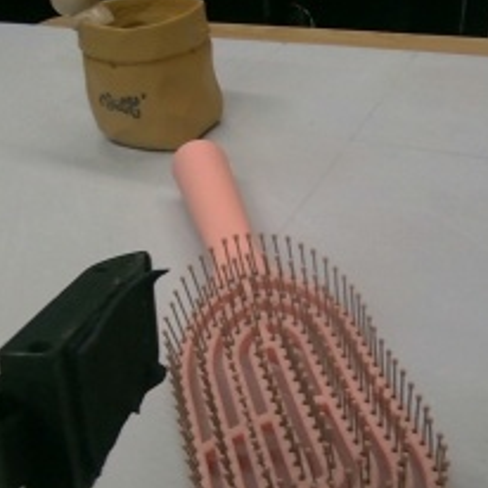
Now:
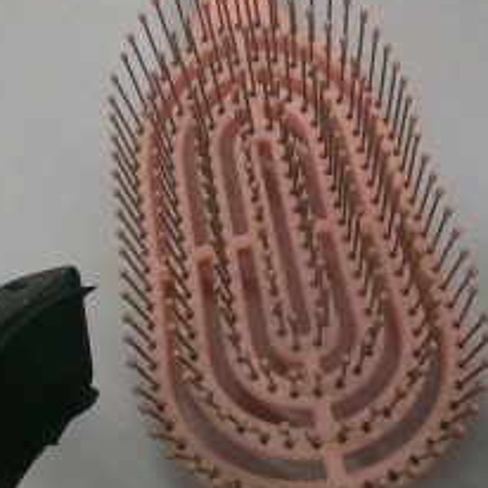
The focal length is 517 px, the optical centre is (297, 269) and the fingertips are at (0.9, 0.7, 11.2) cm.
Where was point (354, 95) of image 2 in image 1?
[327, 310]
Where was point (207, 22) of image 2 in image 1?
[223, 276]
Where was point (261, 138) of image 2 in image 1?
[268, 346]
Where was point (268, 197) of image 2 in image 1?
[279, 385]
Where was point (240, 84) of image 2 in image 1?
[250, 311]
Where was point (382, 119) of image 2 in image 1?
[349, 322]
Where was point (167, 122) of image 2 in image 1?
[200, 343]
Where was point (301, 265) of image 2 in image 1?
[309, 428]
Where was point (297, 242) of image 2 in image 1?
[303, 413]
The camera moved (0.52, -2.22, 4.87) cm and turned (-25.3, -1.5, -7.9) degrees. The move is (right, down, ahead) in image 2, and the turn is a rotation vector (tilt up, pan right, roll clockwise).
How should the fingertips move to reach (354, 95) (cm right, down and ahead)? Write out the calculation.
Same point in image 1: (327, 310)
Lens distortion: small
Without the rotation = (327, 310) rotated by (25.3, 1.5, 7.9) degrees = (354, 79)
Shift in y = 79 - 95 = -16 px
Pixels from centre = 79 - 269 = -190 px
Depth = (focal length * move down - pixels from centre * move ahead) / shift = (517 * (-2.22) - (-190) * 4.87) / (-16) = (-1147.74 - (-925.3)) / (-16) = -222.44 / (-16) = 13.9 cm
Right of the camera = (x - centre x) * depth / focal length = (354 - 297) * 13.9 / 517 = 1.5 cm
Down from the camera = (y - centre y) * depth / focal length = (95 - 269) * 13.9 / 517 = -4.7 cm
From the fingertips = (right, down, depth) - fingertips = (1.5, -4.7, 13.9) - (0.9, 0.7, 11.2) = (0.6, -5.4, 2.7) cm
Would closing now pinch that exact spot? no
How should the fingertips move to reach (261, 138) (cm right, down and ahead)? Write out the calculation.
Same point in image 1: (268, 346)
Lens distortion: small
Without the rotation = (268, 346) rotated by (25.3, 1.5, 7.9) degrees = (287, 109)
Shift in y = 109 - 138 = -29 px
Pixels from centre = 109 - 269 = -160 px
Depth = (focal length * move down - pixels from centre * move ahead) / shift = (517 * (-2.22) - (-160) * 4.87) / (-29) = (-1147.74 - (-779.2)) / (-29) = -368.54 / (-29) = 12.7 cm
Right of the camera = (x - centre x) * depth / focal length = (261 - 297) * 12.7 / 517 = -0.9 cm
Down from the camera = (y - centre y) * depth / focal length = (138 - 269) * 12.7 / 517 = -3.2 cm
From the fingertips = (right, down, depth) - fingertips = (-0.9, -3.2, 12.7) - (0.9, 0.7, 11.2) = (-1.8, -3.9, 1.5) cm
Would closing now pinch that exact spot? no
